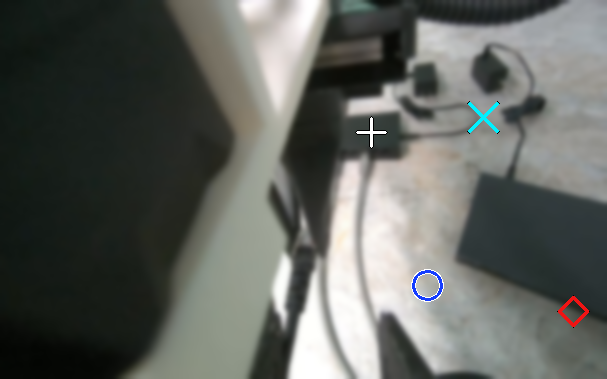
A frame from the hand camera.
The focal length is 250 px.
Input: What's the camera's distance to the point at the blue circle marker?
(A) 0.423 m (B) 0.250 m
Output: (B) 0.250 m
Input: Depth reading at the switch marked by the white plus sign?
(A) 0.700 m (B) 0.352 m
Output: (B) 0.352 m
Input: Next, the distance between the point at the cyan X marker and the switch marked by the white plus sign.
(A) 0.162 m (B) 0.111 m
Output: (A) 0.162 m
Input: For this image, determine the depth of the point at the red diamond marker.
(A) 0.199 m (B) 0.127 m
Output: (A) 0.199 m
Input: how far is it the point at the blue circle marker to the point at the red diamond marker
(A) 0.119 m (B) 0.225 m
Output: (A) 0.119 m
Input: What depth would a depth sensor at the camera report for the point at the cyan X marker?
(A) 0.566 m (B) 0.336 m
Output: (B) 0.336 m
